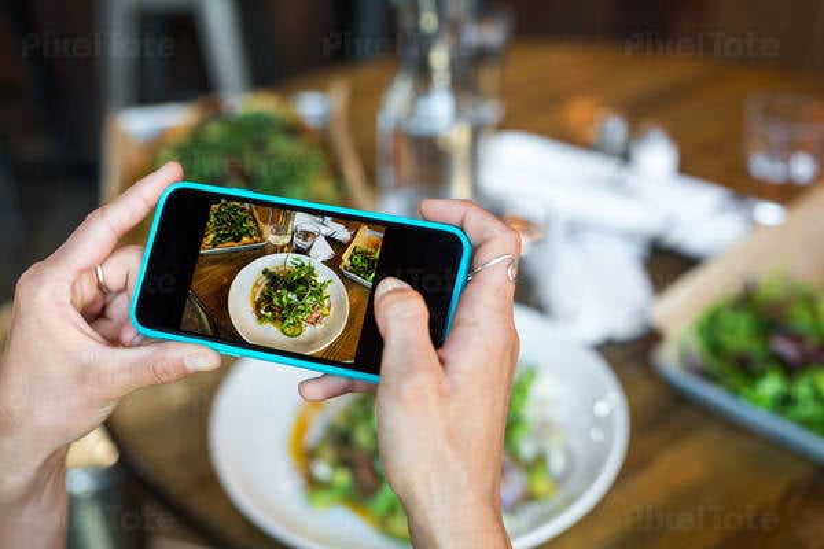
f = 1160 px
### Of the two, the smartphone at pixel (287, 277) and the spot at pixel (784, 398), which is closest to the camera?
The smartphone at pixel (287, 277) is closer.

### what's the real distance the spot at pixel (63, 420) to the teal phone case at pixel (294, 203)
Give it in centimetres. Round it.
I get 13 cm.

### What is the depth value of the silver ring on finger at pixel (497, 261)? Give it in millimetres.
Estimated at 469 mm.

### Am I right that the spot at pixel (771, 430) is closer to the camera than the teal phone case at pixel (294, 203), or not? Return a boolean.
false

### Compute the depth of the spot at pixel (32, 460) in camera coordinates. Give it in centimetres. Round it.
Around 49 cm.

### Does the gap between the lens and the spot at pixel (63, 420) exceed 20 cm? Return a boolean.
true

